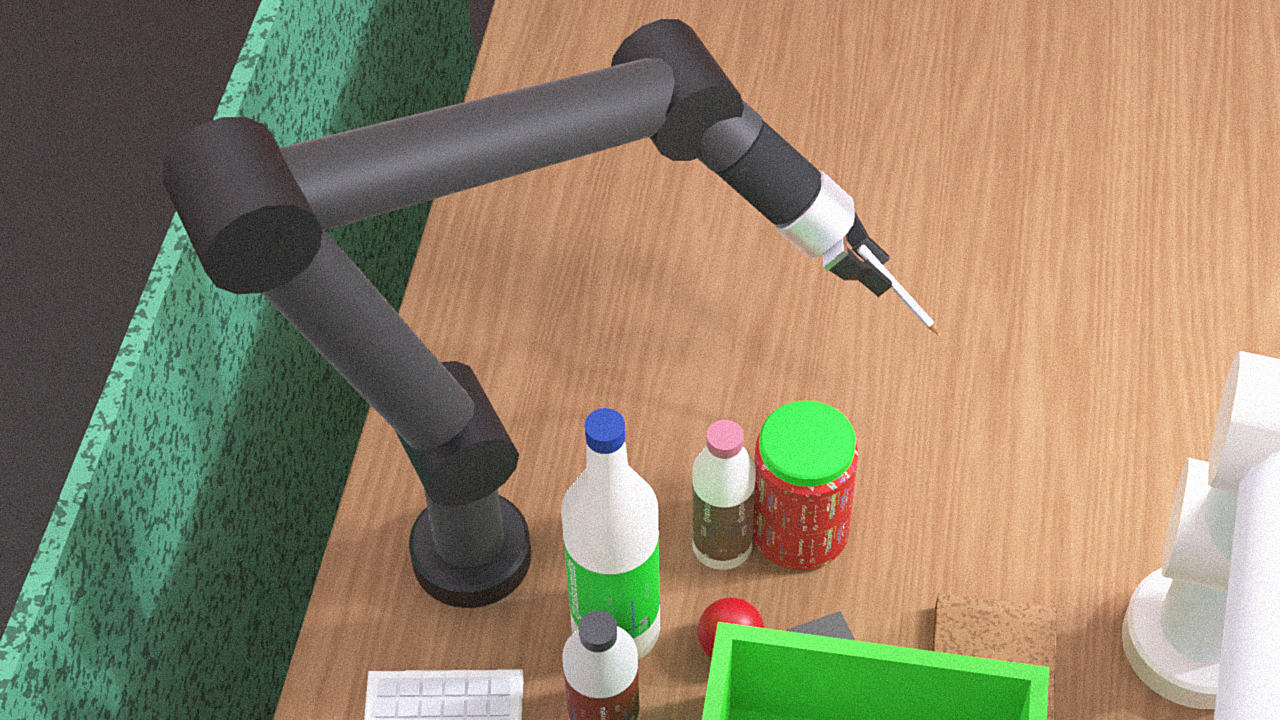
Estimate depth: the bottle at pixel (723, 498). Estimated at 1.7 meters.
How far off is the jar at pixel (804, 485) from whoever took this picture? The depth is 1.7 meters.
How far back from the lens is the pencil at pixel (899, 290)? It's 1.8 meters away.
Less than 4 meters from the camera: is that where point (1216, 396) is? Yes.
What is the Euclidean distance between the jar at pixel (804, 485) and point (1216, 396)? I'd say 0.5 meters.
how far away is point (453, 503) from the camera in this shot Looks like 1.6 meters.
